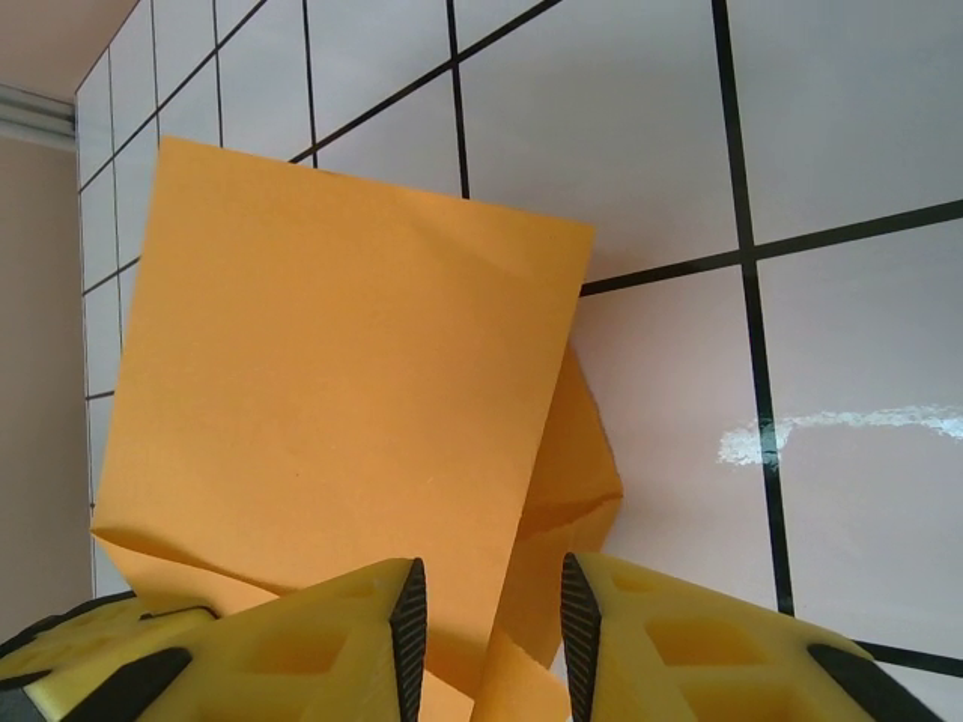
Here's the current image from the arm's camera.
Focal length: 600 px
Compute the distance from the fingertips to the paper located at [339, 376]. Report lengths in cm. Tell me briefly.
Roughly 6.5 centimetres.
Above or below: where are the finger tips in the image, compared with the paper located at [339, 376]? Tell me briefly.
In the image, the finger tips are below the paper located at [339, 376].
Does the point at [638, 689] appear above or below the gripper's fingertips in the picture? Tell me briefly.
In the picture, the point at [638, 689] is below the gripper's fingertips.
